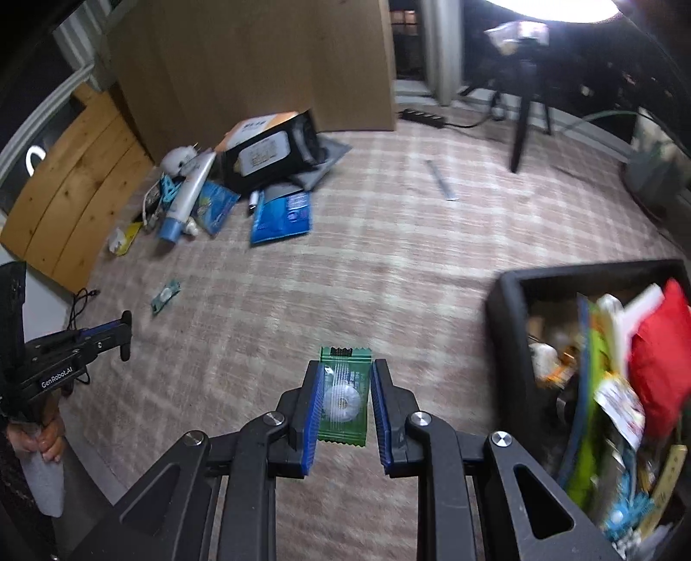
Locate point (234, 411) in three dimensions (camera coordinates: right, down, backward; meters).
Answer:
(-0.098, 0.102, -0.203)

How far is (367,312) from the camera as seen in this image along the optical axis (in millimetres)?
219

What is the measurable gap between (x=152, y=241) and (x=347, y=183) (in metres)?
0.30

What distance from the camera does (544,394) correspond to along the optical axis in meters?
0.12

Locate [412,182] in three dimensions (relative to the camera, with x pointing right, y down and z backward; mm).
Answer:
(73, -124, -268)

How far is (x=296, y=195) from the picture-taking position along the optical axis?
11.23 inches

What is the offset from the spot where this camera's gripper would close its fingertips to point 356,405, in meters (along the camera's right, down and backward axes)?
(0.004, 0.012, 0.019)

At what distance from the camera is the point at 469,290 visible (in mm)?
211

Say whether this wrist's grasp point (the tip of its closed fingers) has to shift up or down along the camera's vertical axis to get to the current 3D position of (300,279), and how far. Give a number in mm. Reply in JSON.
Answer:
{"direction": "up", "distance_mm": 50}

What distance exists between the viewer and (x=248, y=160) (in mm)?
293

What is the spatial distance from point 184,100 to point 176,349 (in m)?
0.43

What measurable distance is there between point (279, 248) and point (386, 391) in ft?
0.67

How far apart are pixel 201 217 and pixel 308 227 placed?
0.16 m

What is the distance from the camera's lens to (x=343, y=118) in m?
0.32

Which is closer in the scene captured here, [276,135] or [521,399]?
[521,399]

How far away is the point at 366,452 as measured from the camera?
0.17 m

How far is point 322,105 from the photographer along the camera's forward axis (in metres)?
0.31

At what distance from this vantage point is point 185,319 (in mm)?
250

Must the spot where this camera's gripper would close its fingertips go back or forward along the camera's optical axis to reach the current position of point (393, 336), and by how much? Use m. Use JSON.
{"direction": "forward", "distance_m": 0.078}

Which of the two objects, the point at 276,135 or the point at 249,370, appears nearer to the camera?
the point at 249,370

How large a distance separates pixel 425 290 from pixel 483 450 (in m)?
0.16

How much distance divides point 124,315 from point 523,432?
0.42 metres

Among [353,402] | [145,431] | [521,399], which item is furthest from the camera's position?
[145,431]

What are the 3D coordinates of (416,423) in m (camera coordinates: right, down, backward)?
(0.022, 0.041, -0.075)

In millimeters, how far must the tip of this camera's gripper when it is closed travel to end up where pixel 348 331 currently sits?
87

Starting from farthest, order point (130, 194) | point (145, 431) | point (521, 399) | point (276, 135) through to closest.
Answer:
point (130, 194)
point (276, 135)
point (145, 431)
point (521, 399)

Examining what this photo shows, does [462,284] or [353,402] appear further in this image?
[462,284]
